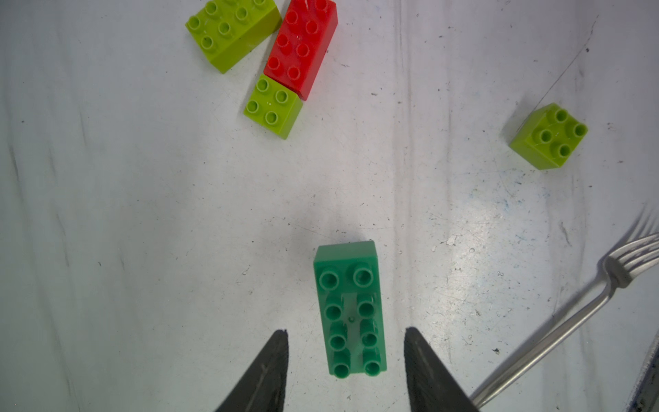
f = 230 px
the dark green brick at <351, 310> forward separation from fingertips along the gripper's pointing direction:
0.9 inches.
